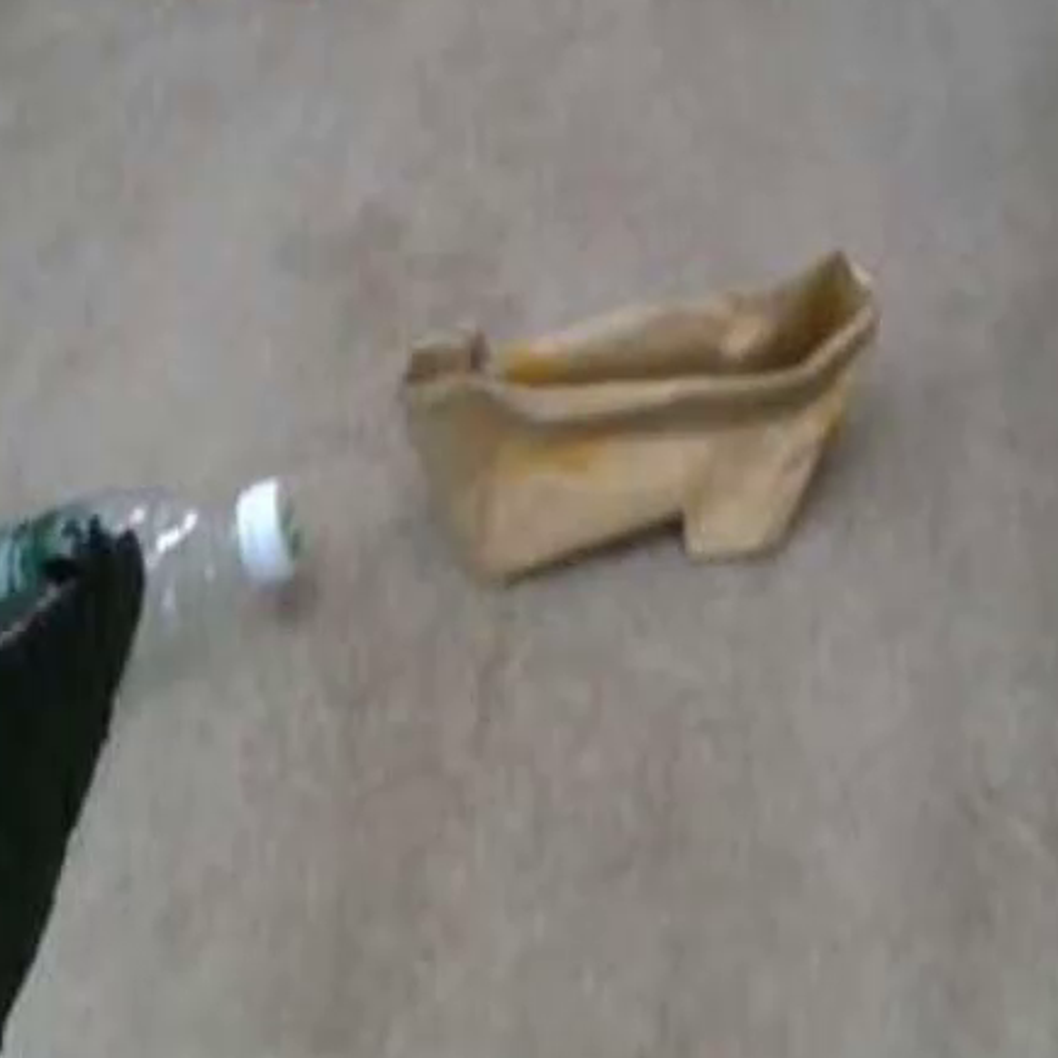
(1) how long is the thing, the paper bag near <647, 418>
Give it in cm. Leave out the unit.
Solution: 17.1
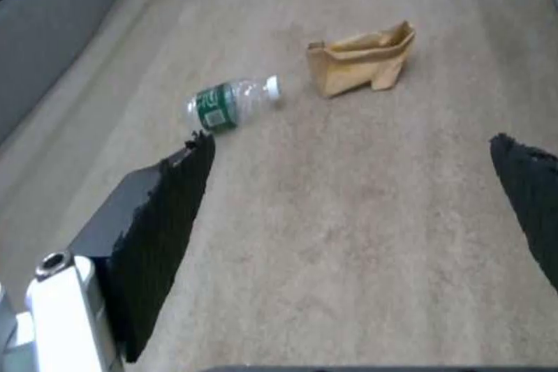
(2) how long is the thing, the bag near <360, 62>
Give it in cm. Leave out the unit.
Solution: 17.1
